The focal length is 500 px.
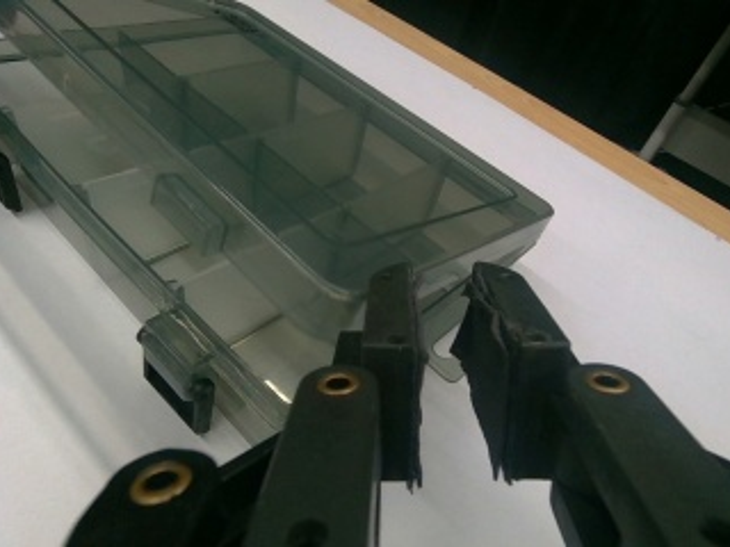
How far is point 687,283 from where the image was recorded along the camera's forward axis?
25.9cm

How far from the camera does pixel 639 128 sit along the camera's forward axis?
6.014ft

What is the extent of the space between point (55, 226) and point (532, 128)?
29.5 centimetres

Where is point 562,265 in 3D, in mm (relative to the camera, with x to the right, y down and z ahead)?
(101, -4, 247)

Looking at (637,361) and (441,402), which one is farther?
(637,361)

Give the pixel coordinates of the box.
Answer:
(233,160)

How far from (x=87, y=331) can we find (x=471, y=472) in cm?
13.4

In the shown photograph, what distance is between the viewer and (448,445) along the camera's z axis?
0.166 m

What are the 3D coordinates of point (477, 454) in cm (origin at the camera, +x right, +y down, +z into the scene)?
(3.9, 6.2, 16.6)

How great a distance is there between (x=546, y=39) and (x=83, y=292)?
206.8cm

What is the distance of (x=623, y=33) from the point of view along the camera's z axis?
1.691 meters

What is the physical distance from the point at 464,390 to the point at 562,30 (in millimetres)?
2018

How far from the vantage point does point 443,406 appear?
6.94 inches

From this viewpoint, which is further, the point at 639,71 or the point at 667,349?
the point at 639,71

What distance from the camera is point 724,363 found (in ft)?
0.724

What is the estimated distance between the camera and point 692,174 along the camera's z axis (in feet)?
5.131

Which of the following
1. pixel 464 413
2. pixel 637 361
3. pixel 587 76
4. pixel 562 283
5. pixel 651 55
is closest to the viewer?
pixel 464 413

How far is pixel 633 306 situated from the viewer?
23.5 centimetres
